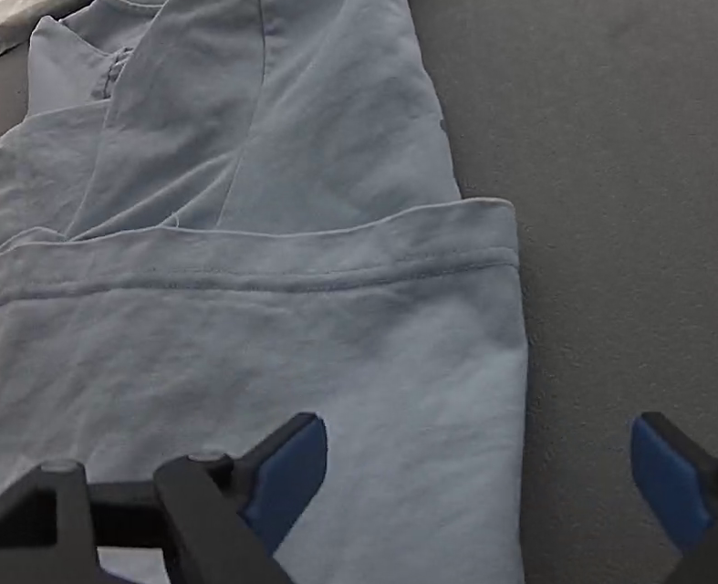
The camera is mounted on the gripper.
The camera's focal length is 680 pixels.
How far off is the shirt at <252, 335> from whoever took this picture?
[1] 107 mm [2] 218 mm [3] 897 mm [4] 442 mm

[2] 218 mm

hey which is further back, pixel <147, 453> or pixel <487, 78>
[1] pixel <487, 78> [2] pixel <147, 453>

[1] pixel <487, 78>

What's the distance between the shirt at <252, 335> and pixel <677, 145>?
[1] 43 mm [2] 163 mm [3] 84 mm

[2] 163 mm

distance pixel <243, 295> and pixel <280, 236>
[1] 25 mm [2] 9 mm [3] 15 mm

[1] 25 mm

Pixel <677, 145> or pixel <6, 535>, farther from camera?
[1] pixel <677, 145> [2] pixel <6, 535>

[1] pixel <677, 145>

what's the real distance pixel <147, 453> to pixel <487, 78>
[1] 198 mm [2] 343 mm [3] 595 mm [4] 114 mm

[1] 198 mm

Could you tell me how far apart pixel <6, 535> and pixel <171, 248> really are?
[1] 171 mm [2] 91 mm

[1] 171 mm

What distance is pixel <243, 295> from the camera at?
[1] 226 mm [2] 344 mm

[1] 226 mm

